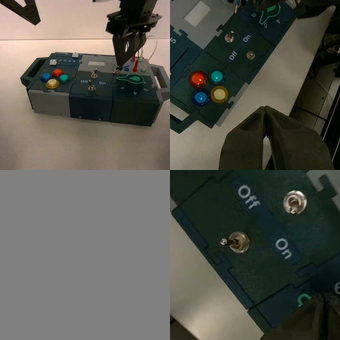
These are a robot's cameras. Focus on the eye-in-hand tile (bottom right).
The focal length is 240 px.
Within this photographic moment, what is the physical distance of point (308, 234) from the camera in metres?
0.176

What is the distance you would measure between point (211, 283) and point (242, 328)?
0.232 feet

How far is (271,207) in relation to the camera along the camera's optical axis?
0.591 ft

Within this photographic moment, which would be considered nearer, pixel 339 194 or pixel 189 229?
pixel 339 194

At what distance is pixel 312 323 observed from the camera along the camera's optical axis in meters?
0.092

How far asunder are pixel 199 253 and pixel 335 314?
234 mm

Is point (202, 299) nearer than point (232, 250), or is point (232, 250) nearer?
point (232, 250)

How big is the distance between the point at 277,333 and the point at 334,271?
0.107 m

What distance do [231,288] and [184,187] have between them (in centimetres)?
8.7

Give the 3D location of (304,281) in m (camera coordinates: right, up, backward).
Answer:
(0.039, -0.022, -0.187)

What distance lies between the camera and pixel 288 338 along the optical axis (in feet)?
0.264

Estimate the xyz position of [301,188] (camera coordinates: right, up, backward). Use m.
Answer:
(0.034, 0.048, -0.170)

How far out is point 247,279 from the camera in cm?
20.1

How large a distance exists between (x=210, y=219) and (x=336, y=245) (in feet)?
0.327

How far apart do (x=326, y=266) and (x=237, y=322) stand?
0.178 meters

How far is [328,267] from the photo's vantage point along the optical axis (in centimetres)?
17.8

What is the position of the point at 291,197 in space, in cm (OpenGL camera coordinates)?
(2.7, 4.2, -17.3)

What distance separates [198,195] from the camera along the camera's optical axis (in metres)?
0.195

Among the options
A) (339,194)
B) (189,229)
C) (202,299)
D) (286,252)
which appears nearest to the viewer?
(339,194)

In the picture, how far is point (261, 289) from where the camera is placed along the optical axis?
200mm

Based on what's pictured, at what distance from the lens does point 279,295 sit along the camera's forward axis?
19.6 cm

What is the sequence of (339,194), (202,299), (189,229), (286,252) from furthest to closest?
(202,299), (189,229), (286,252), (339,194)
